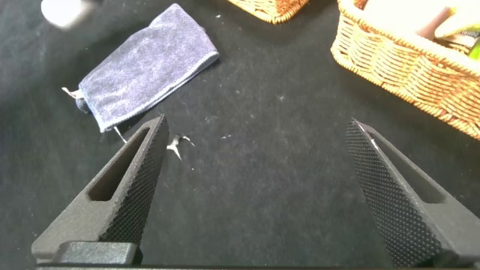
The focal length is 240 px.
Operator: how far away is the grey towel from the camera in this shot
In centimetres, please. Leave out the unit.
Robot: 30.5
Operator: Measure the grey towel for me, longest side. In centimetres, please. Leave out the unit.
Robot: 17.0
